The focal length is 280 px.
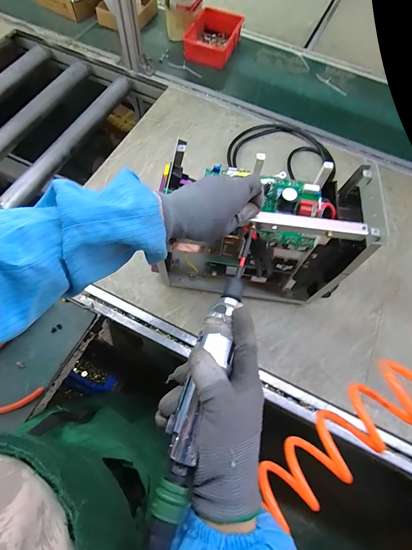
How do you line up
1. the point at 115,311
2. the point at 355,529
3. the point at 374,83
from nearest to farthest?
the point at 115,311, the point at 374,83, the point at 355,529

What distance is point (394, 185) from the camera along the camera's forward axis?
2.243ft

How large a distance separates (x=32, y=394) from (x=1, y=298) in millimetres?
287

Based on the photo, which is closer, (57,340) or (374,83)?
(57,340)

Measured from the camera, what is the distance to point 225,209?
30.5 centimetres

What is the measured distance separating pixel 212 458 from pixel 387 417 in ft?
1.40

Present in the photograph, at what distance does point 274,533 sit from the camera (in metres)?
0.23

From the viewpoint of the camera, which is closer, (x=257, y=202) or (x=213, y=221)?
(x=213, y=221)

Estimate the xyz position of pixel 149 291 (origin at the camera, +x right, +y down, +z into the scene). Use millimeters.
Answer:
(-111, 33, 557)

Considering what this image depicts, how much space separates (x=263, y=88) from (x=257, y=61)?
0.12 m

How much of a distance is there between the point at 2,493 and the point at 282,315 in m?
0.46

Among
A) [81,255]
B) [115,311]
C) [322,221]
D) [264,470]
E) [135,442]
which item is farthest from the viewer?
[115,311]

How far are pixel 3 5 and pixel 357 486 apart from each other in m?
2.14

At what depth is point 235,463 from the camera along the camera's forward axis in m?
0.21

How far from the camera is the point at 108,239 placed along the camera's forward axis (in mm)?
248

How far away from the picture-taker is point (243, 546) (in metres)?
0.20

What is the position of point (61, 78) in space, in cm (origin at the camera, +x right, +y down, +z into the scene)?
(-42.1, -57.1, 81.7)

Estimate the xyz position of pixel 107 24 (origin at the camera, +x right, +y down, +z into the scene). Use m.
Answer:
(-0.312, -0.794, 0.893)

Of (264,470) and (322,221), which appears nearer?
(264,470)

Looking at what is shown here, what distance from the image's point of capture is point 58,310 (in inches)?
20.28

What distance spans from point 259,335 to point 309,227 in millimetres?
245

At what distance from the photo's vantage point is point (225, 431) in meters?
0.21

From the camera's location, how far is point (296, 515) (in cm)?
106.9
